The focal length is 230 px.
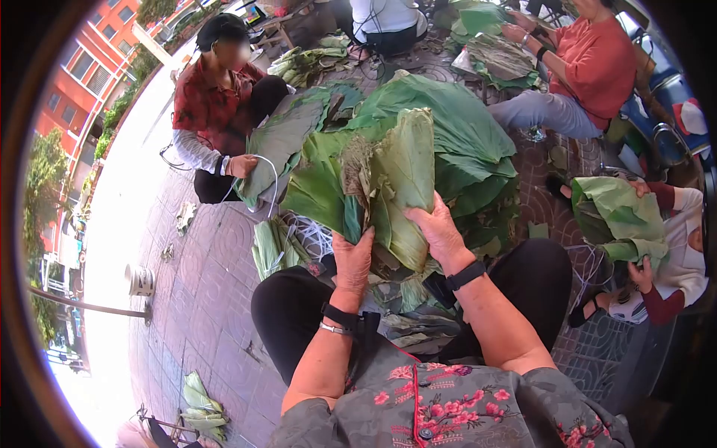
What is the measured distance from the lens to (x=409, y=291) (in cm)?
79.8

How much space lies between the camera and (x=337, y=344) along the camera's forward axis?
0.329 metres

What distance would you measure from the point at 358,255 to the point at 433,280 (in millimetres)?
140

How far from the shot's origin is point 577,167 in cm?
78.5

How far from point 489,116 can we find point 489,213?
0.314m

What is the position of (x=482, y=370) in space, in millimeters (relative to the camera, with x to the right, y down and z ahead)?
(137, 176, 215)

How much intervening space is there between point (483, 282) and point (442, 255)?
8.1cm

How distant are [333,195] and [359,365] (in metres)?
0.314

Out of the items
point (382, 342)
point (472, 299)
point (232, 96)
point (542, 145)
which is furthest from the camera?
point (542, 145)

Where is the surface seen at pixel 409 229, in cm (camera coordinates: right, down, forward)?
(6.9, 0.7, 39.6)

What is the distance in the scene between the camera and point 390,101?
0.536 meters

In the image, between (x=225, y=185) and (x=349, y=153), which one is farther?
(x=225, y=185)

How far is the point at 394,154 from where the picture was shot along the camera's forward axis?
16.08 inches

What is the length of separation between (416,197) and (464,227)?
1.198ft

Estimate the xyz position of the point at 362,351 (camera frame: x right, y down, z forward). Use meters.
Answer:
(-0.015, 0.228, 0.374)

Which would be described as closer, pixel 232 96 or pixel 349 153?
pixel 349 153

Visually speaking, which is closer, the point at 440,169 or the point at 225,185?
the point at 440,169

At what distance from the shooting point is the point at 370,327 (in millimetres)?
376

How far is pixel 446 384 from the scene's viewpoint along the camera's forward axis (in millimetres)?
210

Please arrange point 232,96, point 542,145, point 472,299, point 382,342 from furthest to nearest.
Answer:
point 542,145
point 232,96
point 382,342
point 472,299

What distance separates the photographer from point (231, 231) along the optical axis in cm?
108.5

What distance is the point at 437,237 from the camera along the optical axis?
35.3 cm

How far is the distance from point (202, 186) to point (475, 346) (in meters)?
0.992
